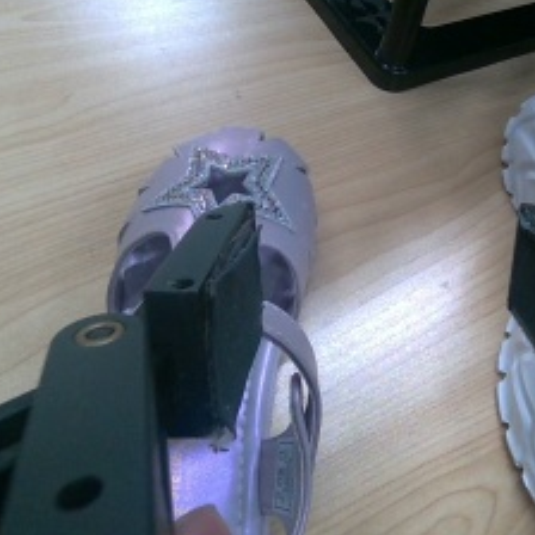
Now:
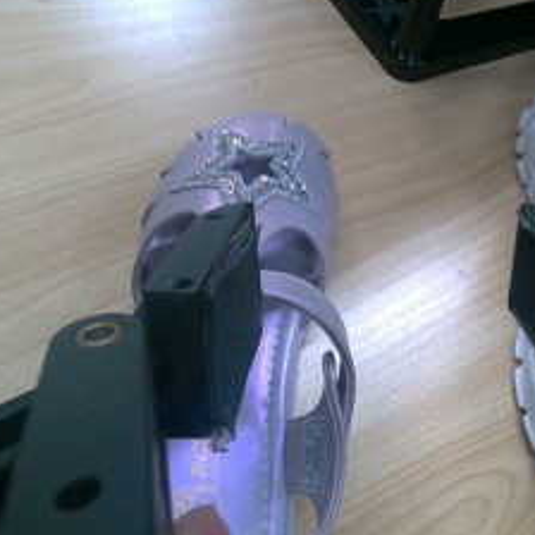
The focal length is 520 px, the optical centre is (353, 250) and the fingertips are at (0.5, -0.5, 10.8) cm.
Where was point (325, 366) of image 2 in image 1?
[292, 389]
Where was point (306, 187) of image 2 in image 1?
[281, 204]
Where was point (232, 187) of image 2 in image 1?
[204, 206]
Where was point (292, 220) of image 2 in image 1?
[264, 239]
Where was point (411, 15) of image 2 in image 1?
[393, 24]
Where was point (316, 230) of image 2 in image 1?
[289, 248]
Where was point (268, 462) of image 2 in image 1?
[242, 482]
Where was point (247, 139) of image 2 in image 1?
[221, 156]
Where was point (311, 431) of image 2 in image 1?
[284, 452]
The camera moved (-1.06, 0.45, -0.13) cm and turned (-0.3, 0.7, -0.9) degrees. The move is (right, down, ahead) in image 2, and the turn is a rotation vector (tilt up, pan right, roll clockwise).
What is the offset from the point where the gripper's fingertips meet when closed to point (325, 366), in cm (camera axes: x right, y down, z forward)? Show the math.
In image 1: (292, 389)
Lens distortion: small
Without the rotation = (292, 389) rotated by (0.3, -0.7, 0.9) degrees = (283, 385)
Parallax in x = 283 - 325 = -42 px
Pixels from centre = 283 - 353 = -70 px
Depth = (focal length * move right - pixels from centre * move ahead) / parallax = (520 * (-1.06) - (-70) * (-0.13)) / (-42) = (-551.2 - 9.1) / (-42) = -560.3 / (-42) = 13.3 cm
Right of the camera = (x - centre x) * depth / focal length = (325 - 353) * 13.3 / 520 = -0.7 cm
Down from the camera = (y - centre y) * depth / focal length = (366 - 250) * 13.3 / 520 = 3.0 cm
From the fingertips = (right, down, depth) - fingertips = (-0.7, 3.0, 13.3) - (0.5, -0.5, 10.8) = (-1.2, 3.5, 2.5) cm
If I closed now, would that point be between the fingertips? no
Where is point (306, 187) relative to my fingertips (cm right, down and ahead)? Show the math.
In image 1: (281, 204)
Lens distortion: small
Without the rotation = (281, 204) rotated by (0.3, -0.7, 0.9) degrees = (275, 200)
Parallax in x = 275 - 306 = -31 px
Pixels from centre = 275 - 353 = -78 px
Depth = (focal length * move right - pixels from centre * move ahead) / parallax = (520 * (-1.06) - (-78) * (-0.13)) / (-31) = (-551.2 - 10.14) / (-31) = -561.34 / (-31) = 18.1 cm
Right of the camera = (x - centre x) * depth / focal length = (306 - 353) * 18.1 / 520 = -1.6 cm
Down from the camera = (y - centre y) * depth / focal length = (187 - 250) * 18.1 / 520 = -2.2 cm
From the fingertips = (right, down, depth) - fingertips = (-1.6, -2.2, 18.1) - (0.5, -0.5, 10.8) = (-2.1, -1.7, 7.3) cm
If I closed now, would that point be between the fingertips? no
